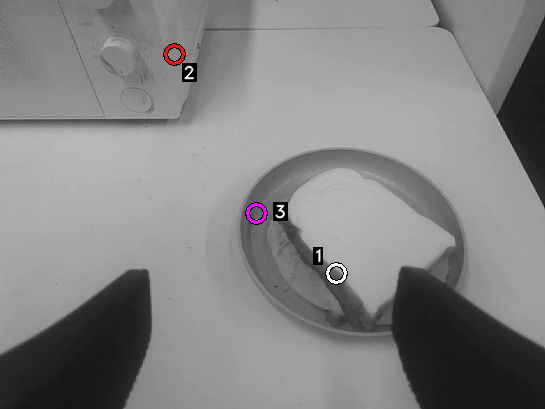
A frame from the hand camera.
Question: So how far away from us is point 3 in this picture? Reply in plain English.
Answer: Around 42.7cm.

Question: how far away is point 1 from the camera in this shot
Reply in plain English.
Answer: Estimated at 34.4cm.

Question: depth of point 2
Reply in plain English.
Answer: It's about 49.6cm away.

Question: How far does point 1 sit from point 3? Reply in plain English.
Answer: Around 11.6cm.

